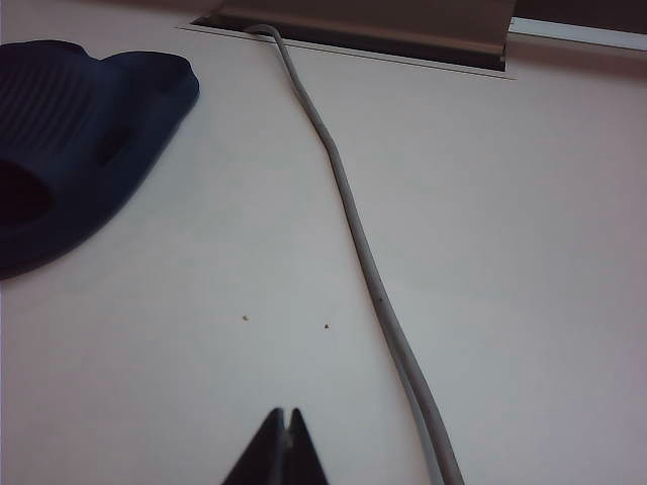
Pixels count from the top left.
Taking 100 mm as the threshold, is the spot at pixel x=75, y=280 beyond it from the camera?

Yes.

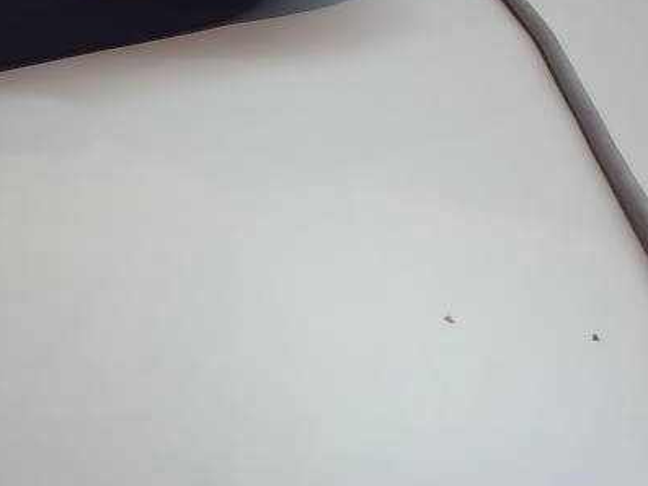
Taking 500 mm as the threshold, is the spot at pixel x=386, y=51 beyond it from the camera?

No.

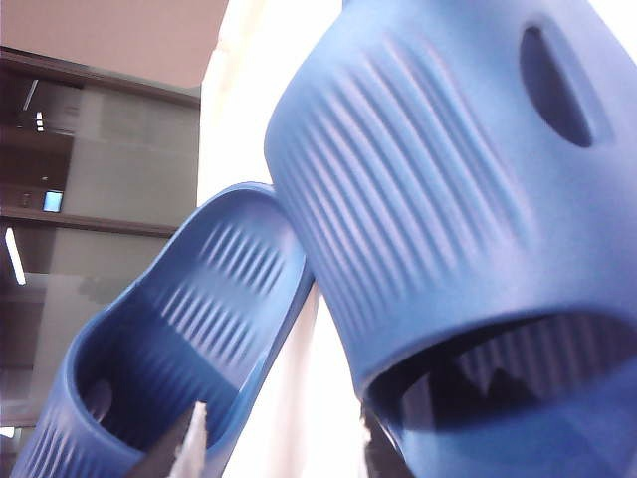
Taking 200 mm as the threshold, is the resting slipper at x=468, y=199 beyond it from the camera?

No.

